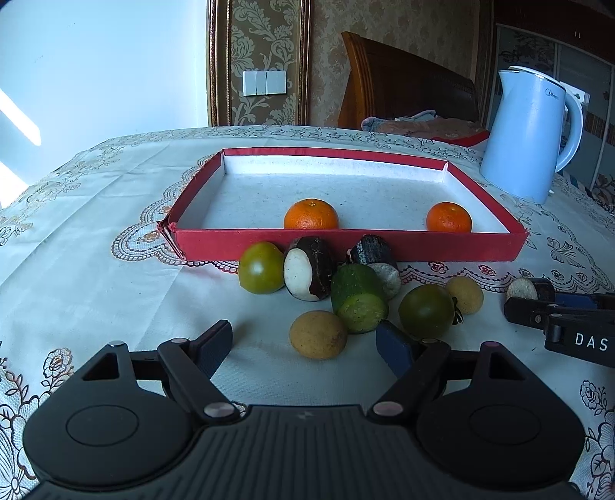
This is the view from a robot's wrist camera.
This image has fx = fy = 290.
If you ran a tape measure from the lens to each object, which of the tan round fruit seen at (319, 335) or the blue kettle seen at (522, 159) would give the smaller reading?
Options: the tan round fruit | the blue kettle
the tan round fruit
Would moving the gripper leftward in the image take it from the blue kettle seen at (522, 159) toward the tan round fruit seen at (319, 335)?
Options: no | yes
yes
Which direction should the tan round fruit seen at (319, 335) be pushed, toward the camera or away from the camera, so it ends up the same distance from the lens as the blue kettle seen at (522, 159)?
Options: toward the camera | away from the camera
away from the camera
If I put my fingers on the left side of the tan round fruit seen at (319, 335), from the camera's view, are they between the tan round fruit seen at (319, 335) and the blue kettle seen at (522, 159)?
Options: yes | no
no
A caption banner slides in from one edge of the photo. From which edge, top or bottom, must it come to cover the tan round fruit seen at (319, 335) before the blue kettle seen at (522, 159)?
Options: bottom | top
bottom
